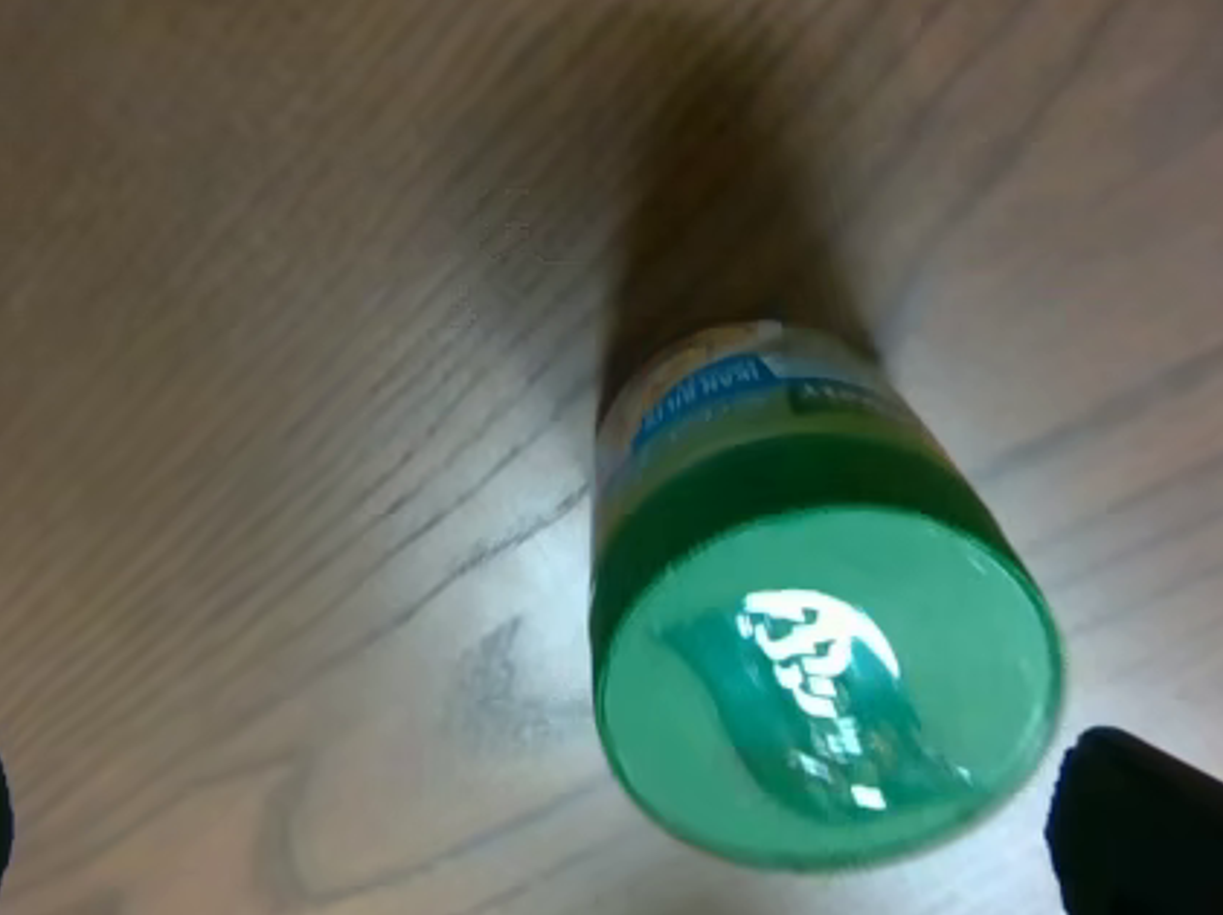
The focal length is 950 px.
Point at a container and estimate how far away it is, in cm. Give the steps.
Location: (823, 634)
Opposite edges: (598, 725), (972, 491)
Size in pixels = √((972 - 598)² + (725 - 491)²) = 441 px
True size ≈ 6.3 cm
Depth = focal length · true size / size in pixels = 950 · 6.3 / 441 = 13.6 cm
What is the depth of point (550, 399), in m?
0.206
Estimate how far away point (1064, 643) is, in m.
0.226
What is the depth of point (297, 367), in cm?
20.6
